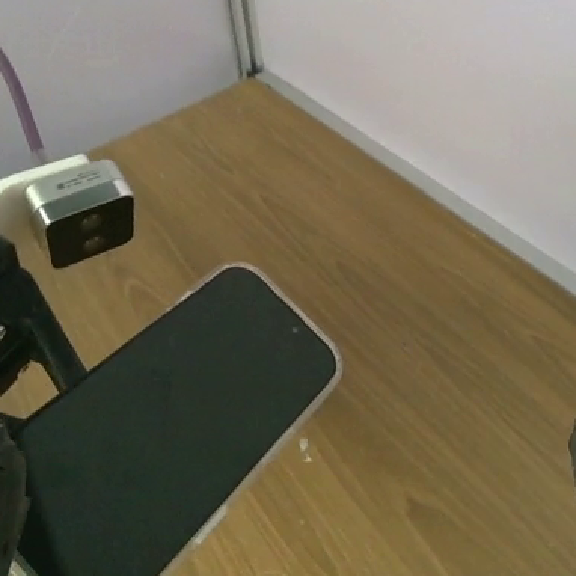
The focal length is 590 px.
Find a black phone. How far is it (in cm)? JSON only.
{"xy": [139, 456], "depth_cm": 21.4}
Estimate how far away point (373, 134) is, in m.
0.69
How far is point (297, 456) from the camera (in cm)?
42.3
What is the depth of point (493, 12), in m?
0.46
